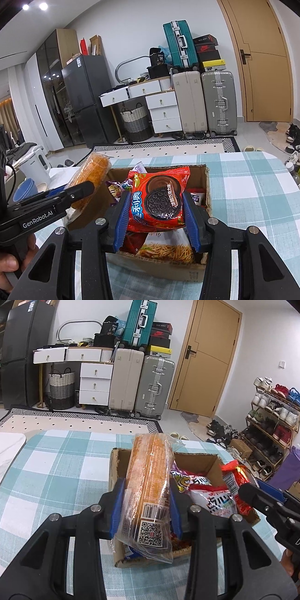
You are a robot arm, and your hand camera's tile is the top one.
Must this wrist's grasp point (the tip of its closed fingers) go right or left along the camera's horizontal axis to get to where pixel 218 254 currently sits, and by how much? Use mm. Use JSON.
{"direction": "right", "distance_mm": 25}

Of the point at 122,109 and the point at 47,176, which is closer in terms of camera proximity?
the point at 47,176

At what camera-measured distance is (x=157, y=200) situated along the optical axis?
0.11 meters

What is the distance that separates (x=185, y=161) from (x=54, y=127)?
148.71 inches

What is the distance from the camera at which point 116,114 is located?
2.58 m

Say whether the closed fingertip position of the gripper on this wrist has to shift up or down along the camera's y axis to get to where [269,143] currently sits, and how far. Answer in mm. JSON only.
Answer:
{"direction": "up", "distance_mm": 160}

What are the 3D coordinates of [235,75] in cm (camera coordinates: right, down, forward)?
(145.6, -132.9, 189.6)

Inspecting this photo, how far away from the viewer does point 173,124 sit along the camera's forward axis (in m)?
2.11

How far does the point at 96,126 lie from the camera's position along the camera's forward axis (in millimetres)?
2479

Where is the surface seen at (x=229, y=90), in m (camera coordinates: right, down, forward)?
(1.080, -0.854, 1.623)

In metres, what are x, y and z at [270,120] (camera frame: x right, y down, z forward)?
(2.338, -0.627, 1.976)

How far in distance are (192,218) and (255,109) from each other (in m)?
2.84

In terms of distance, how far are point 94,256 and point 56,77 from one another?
369.7 centimetres

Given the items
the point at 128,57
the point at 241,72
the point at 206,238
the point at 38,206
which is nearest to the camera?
the point at 206,238

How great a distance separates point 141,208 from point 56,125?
395.5 centimetres

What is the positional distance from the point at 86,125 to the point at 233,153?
2.68m

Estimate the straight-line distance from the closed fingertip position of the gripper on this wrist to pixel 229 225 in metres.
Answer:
0.21

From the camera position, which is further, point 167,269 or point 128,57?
point 128,57

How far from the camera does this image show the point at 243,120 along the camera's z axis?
7.127 feet

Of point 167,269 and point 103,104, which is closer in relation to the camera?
point 167,269

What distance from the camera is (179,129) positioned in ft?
6.97

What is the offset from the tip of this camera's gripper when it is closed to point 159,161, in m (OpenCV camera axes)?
(0.027, -0.004, 0.381)

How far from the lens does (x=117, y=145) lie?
98.53 inches

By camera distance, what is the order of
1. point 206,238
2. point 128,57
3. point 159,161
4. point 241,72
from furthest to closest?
1. point 128,57
2. point 241,72
3. point 159,161
4. point 206,238

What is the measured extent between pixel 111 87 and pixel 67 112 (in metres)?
1.24

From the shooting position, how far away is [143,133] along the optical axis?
93.46 inches

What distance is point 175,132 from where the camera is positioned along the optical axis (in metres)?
2.19
